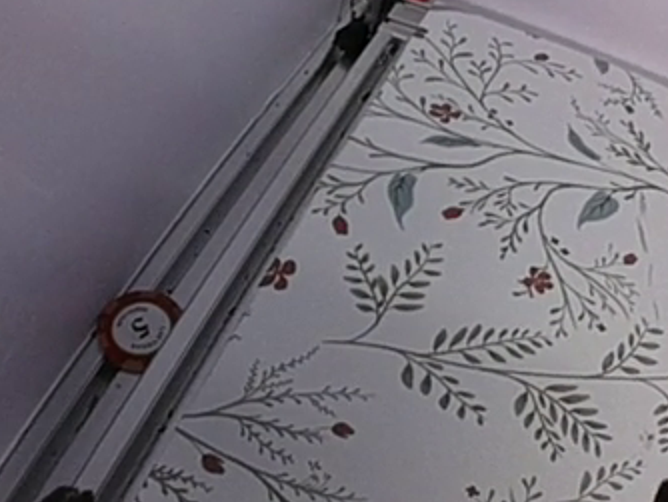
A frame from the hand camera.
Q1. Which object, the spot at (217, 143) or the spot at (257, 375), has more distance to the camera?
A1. the spot at (217, 143)

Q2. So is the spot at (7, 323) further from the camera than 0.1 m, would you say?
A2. yes

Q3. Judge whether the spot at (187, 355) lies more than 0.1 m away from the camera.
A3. yes

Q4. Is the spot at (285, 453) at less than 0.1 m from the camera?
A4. no

